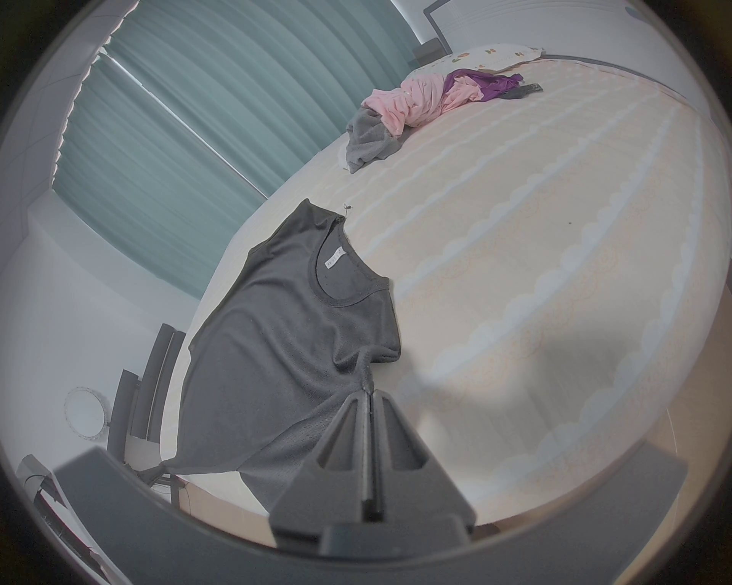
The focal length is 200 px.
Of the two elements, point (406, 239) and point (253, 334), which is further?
point (253, 334)

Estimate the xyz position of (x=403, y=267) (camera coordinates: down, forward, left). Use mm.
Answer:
(-24, 184, -35)

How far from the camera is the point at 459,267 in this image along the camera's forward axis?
0.490 ft

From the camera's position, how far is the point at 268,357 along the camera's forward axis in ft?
0.700

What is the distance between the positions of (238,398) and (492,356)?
0.927 ft

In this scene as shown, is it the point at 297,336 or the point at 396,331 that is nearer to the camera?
the point at 396,331

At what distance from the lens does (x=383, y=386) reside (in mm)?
134

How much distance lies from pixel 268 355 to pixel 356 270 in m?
0.144

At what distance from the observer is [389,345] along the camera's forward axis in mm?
141

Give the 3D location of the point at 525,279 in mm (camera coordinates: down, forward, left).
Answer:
(-9, 114, -111)

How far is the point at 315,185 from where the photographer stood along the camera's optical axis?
0.542 metres

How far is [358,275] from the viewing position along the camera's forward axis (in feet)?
0.662

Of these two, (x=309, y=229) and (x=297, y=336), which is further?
(x=309, y=229)

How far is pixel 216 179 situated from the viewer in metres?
1.217

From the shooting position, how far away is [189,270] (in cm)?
173.5

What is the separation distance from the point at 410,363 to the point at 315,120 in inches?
64.95

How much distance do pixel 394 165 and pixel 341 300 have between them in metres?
0.273

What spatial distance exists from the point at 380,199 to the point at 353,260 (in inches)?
4.58

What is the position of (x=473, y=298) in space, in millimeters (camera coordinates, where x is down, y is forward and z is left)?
(5, 131, -77)

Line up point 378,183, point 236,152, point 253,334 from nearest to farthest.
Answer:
point 253,334 < point 378,183 < point 236,152

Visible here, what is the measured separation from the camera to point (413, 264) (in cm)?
17.8

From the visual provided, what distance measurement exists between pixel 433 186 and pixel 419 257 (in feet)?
0.374

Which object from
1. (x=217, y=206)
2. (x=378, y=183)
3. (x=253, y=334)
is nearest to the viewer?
(x=253, y=334)
